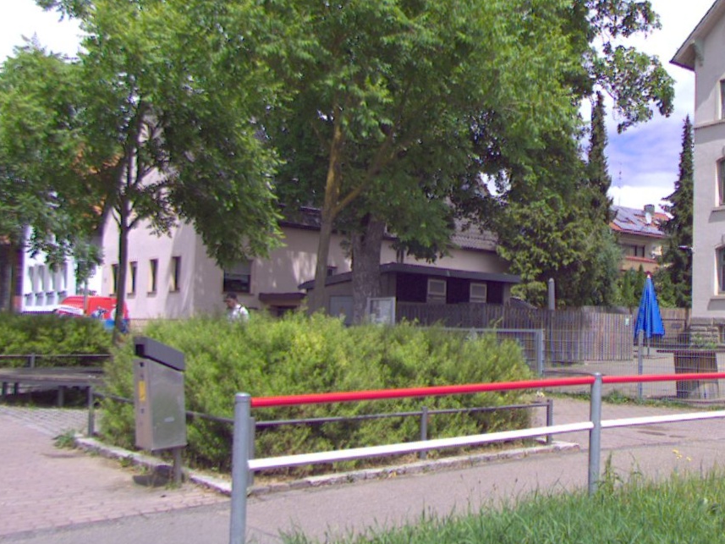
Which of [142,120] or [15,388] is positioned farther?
[15,388]

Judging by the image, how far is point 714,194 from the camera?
117 ft

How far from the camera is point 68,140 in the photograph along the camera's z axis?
1163cm

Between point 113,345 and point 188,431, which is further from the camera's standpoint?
point 113,345

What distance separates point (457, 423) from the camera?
26.3 ft

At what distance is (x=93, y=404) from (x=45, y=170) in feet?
19.1

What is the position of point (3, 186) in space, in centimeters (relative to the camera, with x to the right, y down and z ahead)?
(-684, -157, 1715)

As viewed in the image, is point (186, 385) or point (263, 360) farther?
point (186, 385)

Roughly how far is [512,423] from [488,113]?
3208 mm

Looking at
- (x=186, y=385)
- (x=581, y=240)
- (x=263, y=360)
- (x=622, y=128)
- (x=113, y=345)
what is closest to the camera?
(x=263, y=360)

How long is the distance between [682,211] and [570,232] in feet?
46.9

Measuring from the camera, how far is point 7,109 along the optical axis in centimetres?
1120

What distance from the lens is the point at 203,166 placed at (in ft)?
41.6

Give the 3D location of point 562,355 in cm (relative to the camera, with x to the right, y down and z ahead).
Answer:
(621, 249, 2550)

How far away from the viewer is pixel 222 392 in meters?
7.30

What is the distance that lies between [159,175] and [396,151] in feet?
18.0

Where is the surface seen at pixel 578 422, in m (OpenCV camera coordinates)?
(3.03, 2.02, 11.44)

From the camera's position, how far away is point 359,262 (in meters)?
23.6

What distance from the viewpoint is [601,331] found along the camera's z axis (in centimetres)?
2698

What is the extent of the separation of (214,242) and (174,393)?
794 centimetres

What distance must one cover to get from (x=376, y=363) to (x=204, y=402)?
161cm

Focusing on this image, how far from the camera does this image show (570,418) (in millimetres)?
12122

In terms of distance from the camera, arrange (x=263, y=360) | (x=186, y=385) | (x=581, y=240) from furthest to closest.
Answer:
1. (x=581, y=240)
2. (x=186, y=385)
3. (x=263, y=360)
